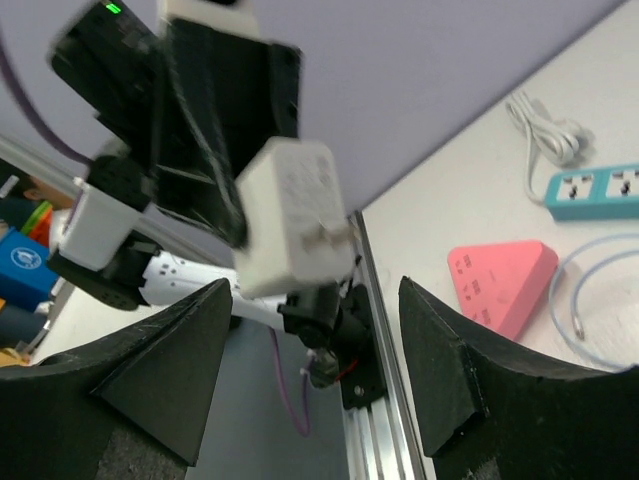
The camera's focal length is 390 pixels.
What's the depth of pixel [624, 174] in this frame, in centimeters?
40.8 centimeters
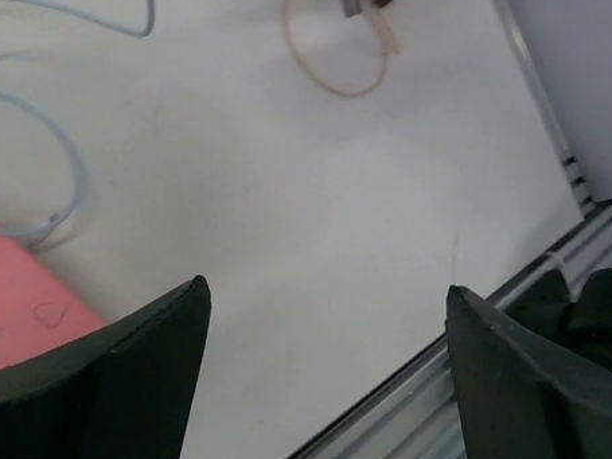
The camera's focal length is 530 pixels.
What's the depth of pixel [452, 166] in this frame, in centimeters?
54.3 centimeters
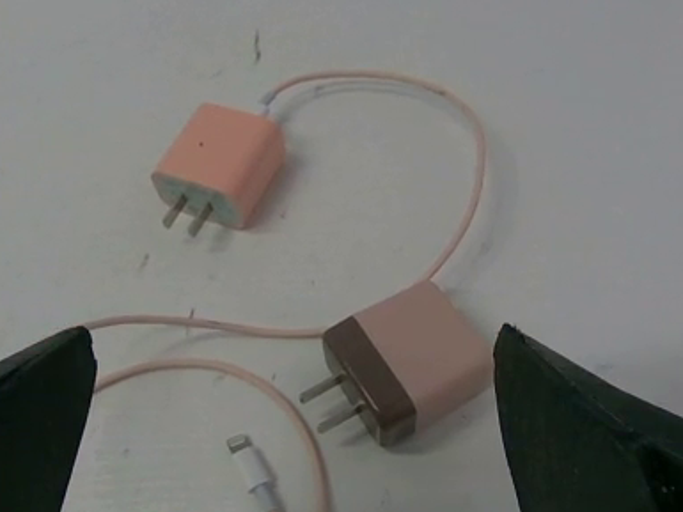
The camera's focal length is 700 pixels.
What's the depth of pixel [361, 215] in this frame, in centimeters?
29.7 centimeters
